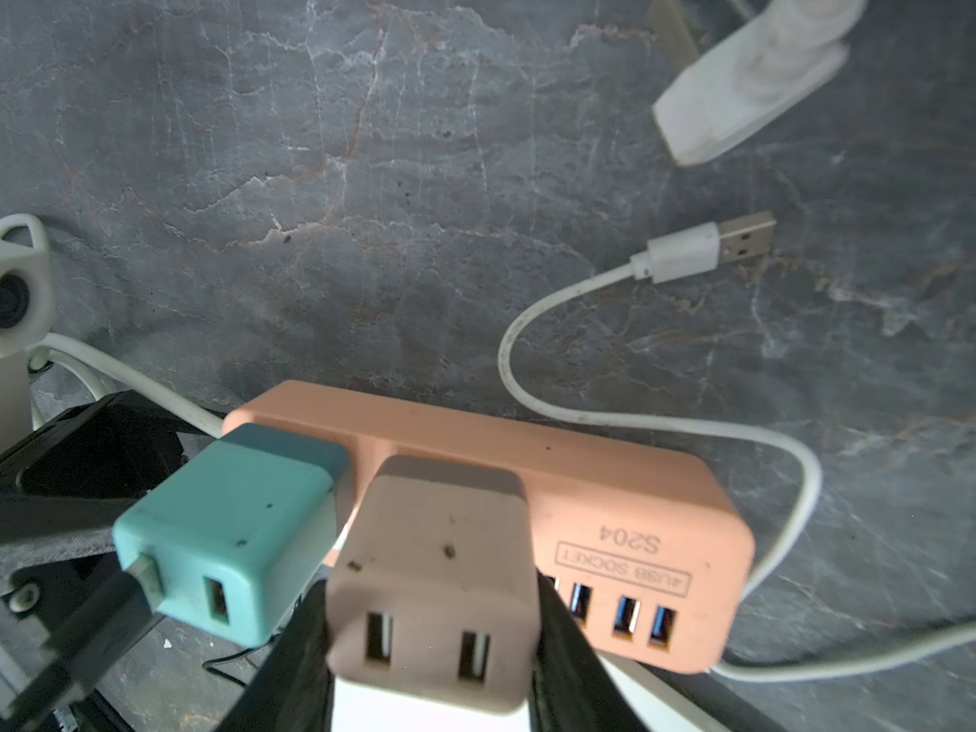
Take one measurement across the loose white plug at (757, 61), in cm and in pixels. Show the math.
True size ≈ 1.8 cm
Edge pixels: (735, 31), (790, 107)
Apparent size = √((790 - 735)² + (107 - 31)²) = 94 px
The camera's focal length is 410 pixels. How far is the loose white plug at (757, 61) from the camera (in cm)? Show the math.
Distance = focal length · true size / apparent size = 410 · 1.8 / 94 = 7.9 cm
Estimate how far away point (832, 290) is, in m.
0.11
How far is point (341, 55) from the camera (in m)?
0.15
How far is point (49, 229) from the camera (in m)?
0.26
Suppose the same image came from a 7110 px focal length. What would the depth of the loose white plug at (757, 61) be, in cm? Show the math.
Distance = focal length · true size / apparent size = 7110 · 1.8 / 94 = 136.1 cm
